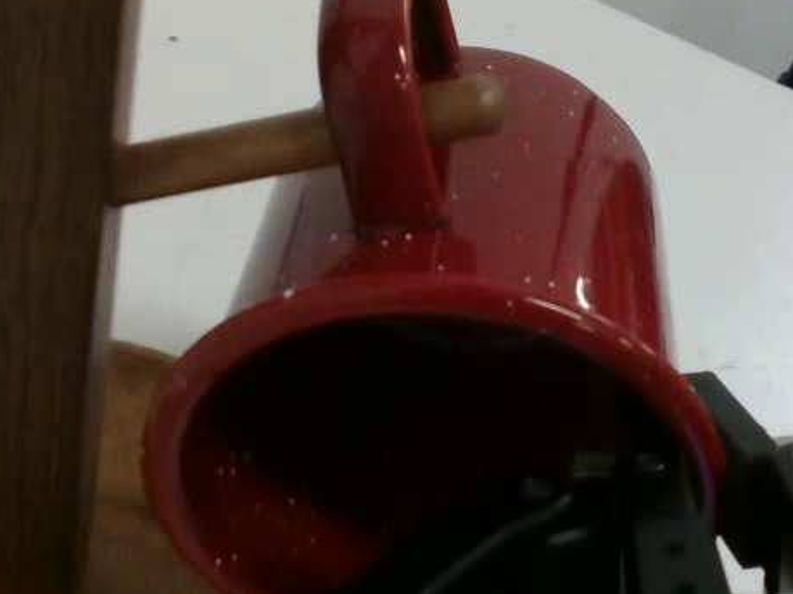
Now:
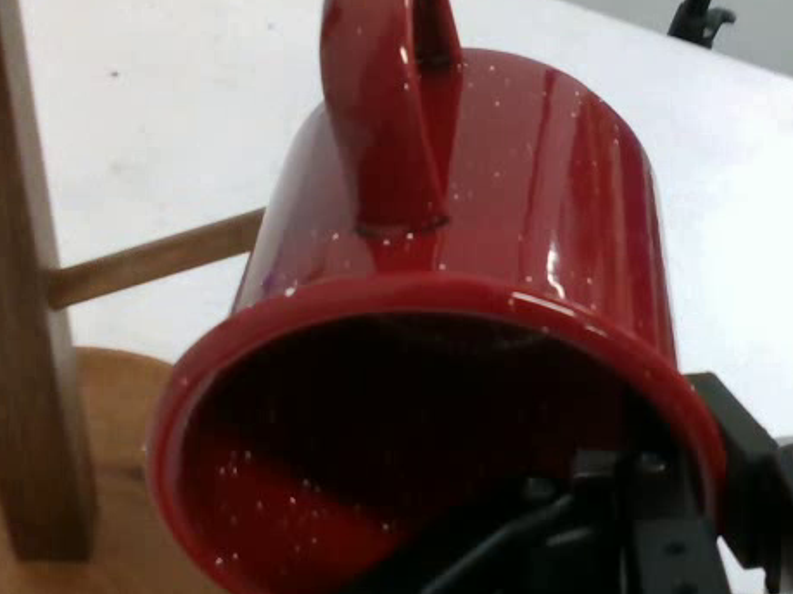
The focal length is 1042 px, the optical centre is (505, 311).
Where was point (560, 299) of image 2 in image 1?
moved
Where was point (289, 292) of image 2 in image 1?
moved
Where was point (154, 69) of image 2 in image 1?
[218, 41]
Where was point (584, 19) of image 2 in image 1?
[700, 60]
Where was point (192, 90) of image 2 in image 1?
[260, 69]
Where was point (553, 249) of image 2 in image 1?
moved
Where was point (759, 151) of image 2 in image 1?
out of view
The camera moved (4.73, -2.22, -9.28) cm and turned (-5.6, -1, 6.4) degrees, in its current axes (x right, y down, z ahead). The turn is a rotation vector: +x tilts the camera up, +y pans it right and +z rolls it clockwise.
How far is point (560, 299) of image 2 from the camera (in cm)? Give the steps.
Match in image 1: it moved, so can't triangulate
Depth by eye ≈ 14.2 cm
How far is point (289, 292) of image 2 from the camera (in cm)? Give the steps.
Match in image 1: it moved, so can't triangulate
Depth by eye ≈ 14.1 cm
